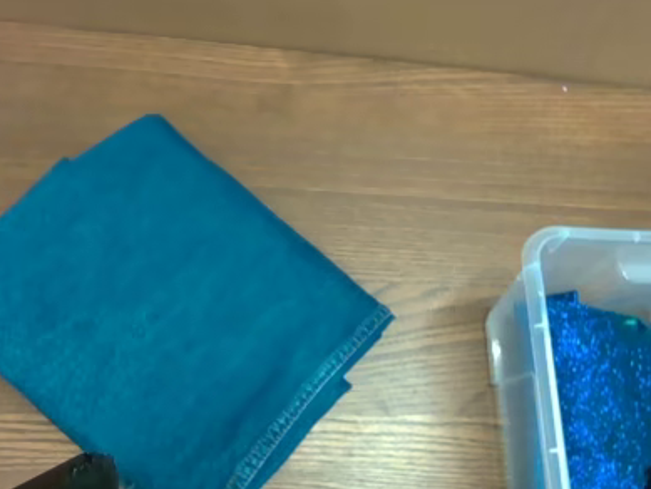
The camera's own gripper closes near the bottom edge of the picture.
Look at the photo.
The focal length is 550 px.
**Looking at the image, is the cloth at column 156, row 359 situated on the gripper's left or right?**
Left.

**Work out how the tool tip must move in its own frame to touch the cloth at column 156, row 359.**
Left: 16.0 cm / down: 14.5 cm / forward: 26.1 cm.

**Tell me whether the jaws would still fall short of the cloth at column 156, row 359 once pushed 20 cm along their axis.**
Yep.

